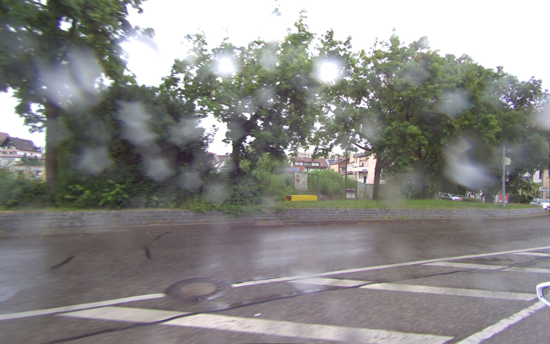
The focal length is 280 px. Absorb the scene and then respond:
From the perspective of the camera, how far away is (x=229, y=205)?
27.3 feet

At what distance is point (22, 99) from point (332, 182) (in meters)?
22.5

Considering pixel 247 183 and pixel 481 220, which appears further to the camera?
pixel 481 220

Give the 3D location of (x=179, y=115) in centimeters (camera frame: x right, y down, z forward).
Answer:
(-312, -180, 902)

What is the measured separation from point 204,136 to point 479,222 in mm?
10381

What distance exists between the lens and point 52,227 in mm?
6317

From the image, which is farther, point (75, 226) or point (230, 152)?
point (230, 152)

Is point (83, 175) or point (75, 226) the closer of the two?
point (75, 226)

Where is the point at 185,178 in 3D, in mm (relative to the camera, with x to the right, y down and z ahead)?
(-2823, 123, 8648)

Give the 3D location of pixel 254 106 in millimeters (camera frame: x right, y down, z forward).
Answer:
(-690, -2011, 8702)

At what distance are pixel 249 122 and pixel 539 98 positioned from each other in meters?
29.1

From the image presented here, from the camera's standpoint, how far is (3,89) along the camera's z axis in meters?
8.61

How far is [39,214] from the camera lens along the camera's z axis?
656 centimetres

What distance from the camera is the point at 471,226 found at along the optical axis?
30.1 ft

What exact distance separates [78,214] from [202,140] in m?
4.11

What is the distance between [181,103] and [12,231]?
5.33m

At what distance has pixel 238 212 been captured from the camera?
27.6 ft

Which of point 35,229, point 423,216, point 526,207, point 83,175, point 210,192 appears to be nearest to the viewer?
point 35,229

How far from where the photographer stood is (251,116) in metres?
8.73

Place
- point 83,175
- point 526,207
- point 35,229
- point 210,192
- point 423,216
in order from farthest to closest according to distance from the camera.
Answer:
point 526,207 → point 423,216 → point 210,192 → point 83,175 → point 35,229

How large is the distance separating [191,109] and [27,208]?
487cm

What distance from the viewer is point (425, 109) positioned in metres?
14.3

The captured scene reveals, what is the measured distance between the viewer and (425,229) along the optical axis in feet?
27.4
